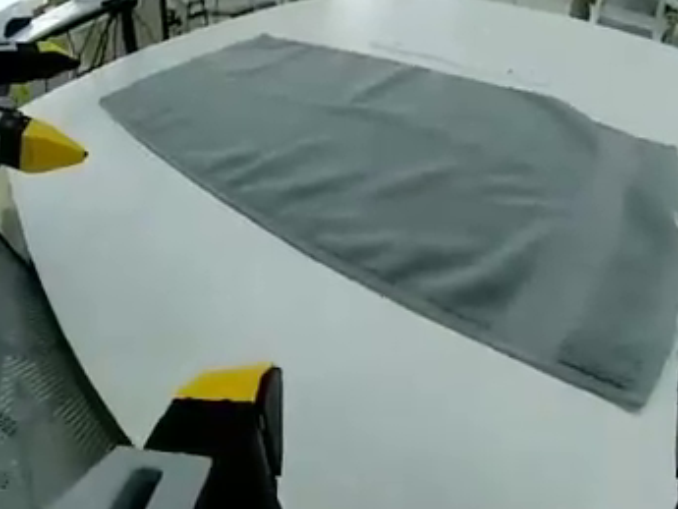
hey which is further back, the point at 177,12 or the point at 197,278 the point at 177,12
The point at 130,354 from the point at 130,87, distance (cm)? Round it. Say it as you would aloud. fifty-one centimetres
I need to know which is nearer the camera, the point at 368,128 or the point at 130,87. the point at 368,128
